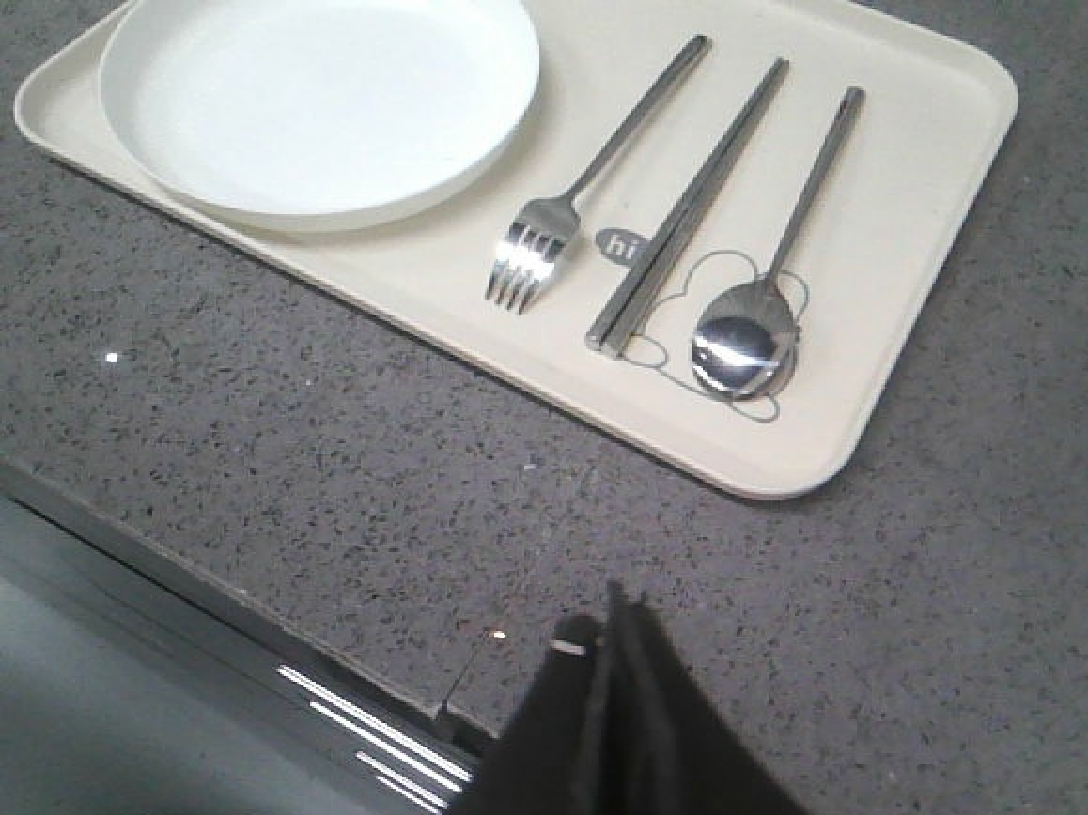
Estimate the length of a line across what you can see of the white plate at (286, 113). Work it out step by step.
True size: about 17.1 cm
Edges: (106, 115), (523, 115)
Apparent size = 523 - 106 = 417 px
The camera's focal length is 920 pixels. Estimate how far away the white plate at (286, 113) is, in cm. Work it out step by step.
Depth = focal length * true size / apparent size = 920 * 17.1 / 417 = 37.7 cm
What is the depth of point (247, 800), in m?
0.977
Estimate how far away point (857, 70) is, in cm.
43.9
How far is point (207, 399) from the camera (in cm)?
33.6
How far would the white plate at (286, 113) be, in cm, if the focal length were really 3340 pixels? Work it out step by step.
Depth = focal length * true size / apparent size = 3340 * 17.1 / 417 = 137.0 cm
